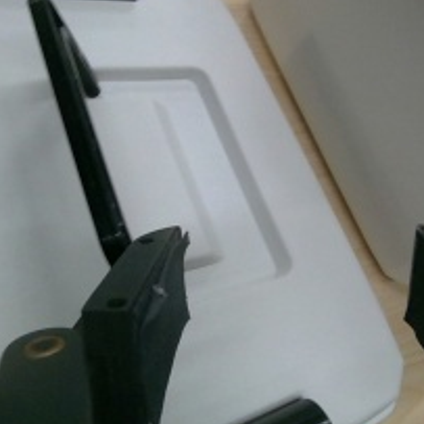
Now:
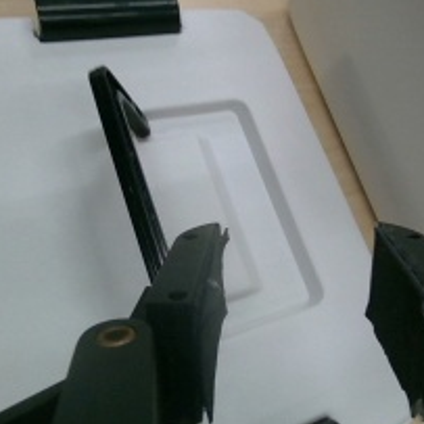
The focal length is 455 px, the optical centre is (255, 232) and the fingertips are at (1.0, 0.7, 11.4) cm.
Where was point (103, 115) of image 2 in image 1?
[48, 58]
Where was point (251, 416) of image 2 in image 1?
[211, 396]
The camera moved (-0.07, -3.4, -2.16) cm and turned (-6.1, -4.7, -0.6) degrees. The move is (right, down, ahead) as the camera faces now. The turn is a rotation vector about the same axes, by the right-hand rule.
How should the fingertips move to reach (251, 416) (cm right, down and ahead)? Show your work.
Match in image 1: (211, 396)
Lens distortion: small
With the camera's turn undone = (211, 396) rotated by (6.1, 4.7, 0.6) degrees = (248, 342)
Shift in y = 342 - 416 = -74 px
Pixels from centre = 342 - 232 = 110 px
Depth = (focal length * move down - pixels from centre * move ahead) / shift = (455 * (-3.4) - 110 * (-2.16)) / (-74) = (-1547 - (-237.6)) / (-74) = -1309.4 / (-74) = 17.7 cm
Right of the camera = (x - centre x) * depth / focal length = (251 - 255) * 17.7 / 455 = -0.2 cm
Down from the camera = (y - centre y) * depth / focal length = (416 - 232) * 17.7 / 455 = 7.2 cm
Offset = (right, down, depth) - fingertips = (-0.2, 7.2, 17.7) - (1.0, 0.7, 11.4) = (-1.2, 6.5, 6.3) cm
Would closing now pinch that exact spot? no
